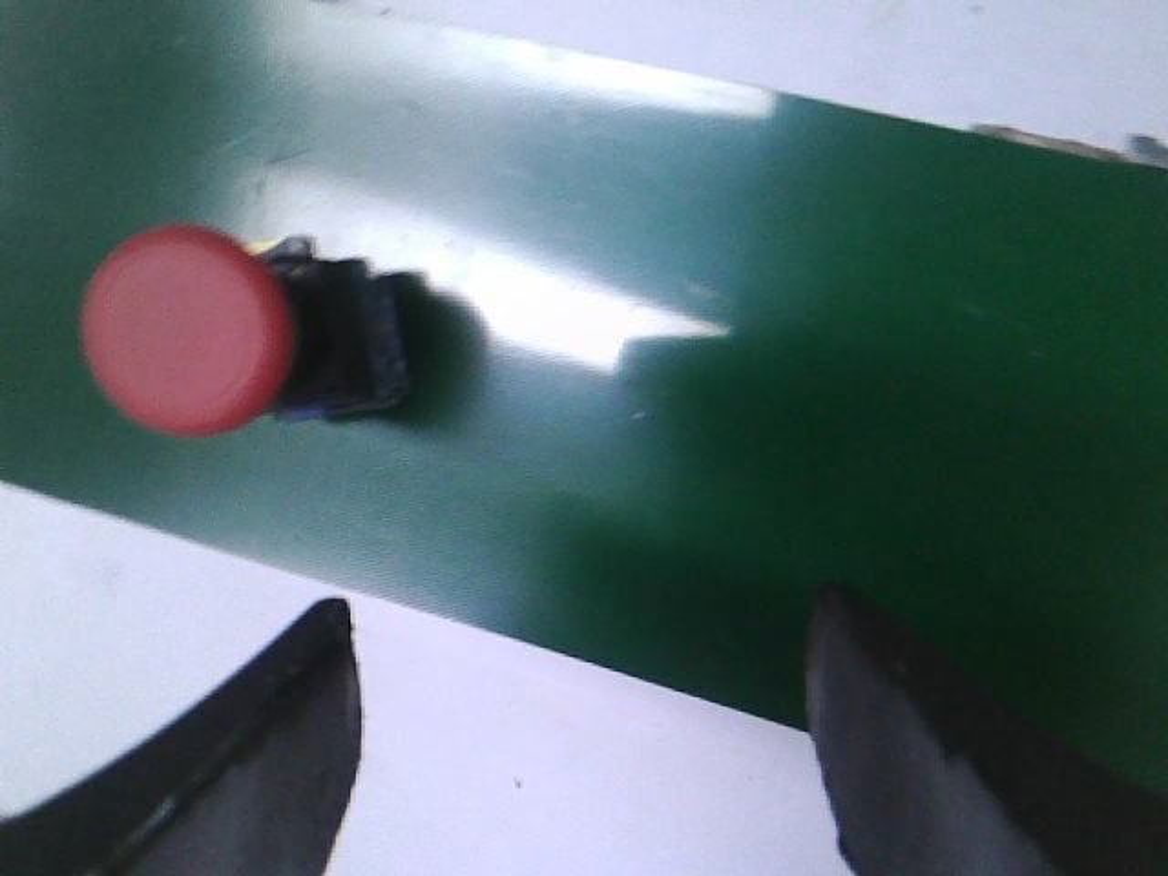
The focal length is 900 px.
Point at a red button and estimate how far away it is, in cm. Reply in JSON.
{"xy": [188, 329], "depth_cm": 12.9}
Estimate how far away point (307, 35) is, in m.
0.227
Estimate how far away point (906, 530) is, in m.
0.217
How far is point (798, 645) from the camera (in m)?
0.222
